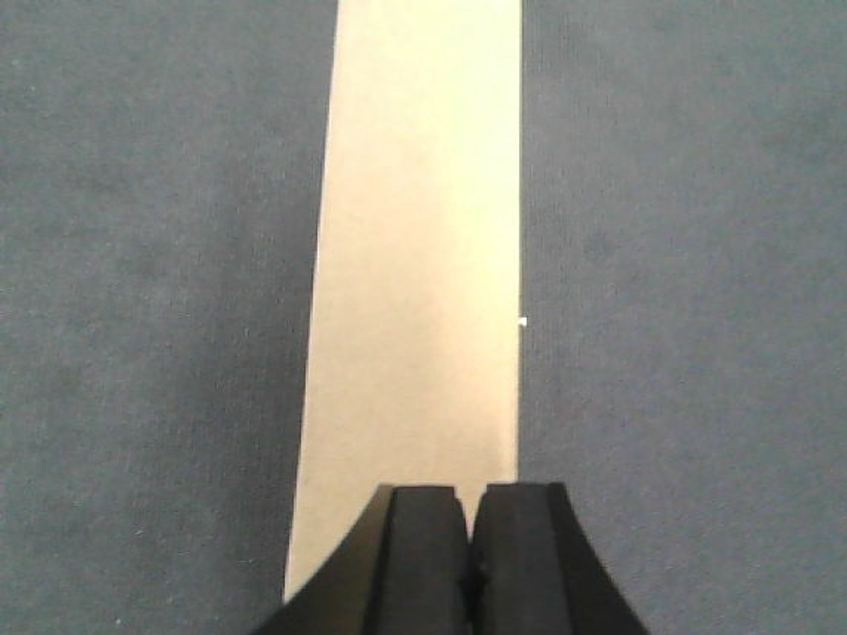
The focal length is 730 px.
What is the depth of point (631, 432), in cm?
34.4
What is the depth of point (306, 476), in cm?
16.9
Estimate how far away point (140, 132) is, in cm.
37.2
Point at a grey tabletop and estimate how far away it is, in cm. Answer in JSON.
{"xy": [742, 297], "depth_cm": 36.5}
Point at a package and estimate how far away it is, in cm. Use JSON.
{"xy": [417, 267], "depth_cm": 18.4}
